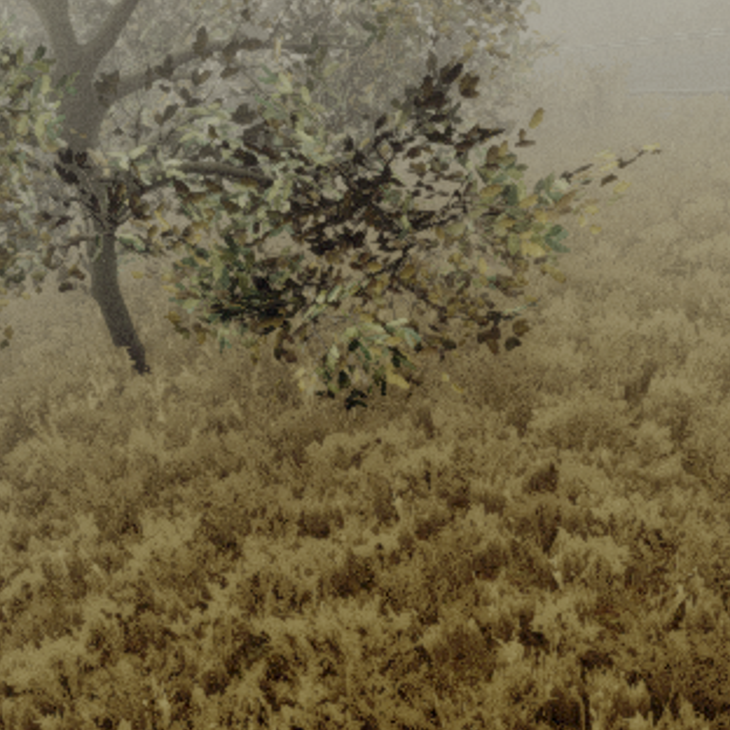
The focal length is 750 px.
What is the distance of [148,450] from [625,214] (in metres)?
8.76

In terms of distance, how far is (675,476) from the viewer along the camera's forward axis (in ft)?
22.3

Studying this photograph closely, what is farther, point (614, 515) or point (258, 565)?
point (614, 515)

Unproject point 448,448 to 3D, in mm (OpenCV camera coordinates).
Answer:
(697, 783, 6989)

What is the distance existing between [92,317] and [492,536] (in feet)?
31.1

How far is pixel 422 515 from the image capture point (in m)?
6.55

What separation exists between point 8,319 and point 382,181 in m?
11.0

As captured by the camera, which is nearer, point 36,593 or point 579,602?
point 579,602

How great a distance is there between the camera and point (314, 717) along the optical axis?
4414mm

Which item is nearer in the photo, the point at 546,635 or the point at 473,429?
the point at 546,635

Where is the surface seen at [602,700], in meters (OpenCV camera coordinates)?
(1.34, 1.97, 4.52)

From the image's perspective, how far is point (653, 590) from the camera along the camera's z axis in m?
5.72

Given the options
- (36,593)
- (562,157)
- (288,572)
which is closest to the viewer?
(288,572)

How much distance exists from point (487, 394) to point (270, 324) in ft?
8.18

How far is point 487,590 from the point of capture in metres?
5.49

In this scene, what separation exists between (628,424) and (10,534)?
5.98 metres

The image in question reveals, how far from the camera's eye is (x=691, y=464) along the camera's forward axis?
7.21 metres

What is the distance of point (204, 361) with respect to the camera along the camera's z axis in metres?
10.4

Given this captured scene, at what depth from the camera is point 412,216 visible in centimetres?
674

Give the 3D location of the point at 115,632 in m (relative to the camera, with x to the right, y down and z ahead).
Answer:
(-1.95, 2.10, 5.46)

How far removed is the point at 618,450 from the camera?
274 inches

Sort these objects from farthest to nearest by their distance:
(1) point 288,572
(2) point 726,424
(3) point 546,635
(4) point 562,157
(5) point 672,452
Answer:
(4) point 562,157, (5) point 672,452, (2) point 726,424, (1) point 288,572, (3) point 546,635

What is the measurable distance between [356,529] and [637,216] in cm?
976
